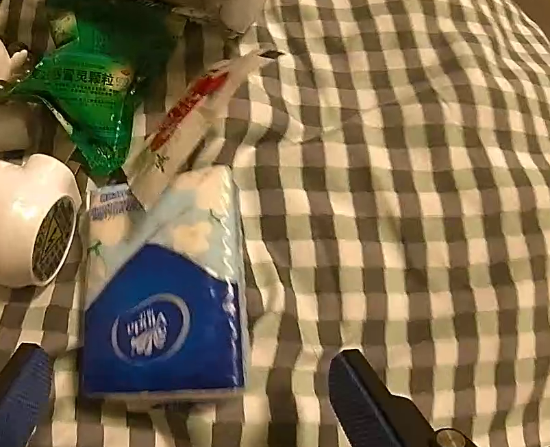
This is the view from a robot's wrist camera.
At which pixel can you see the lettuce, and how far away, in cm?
Not in view

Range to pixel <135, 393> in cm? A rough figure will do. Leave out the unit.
11

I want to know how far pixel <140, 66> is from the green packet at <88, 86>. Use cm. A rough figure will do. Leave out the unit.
2

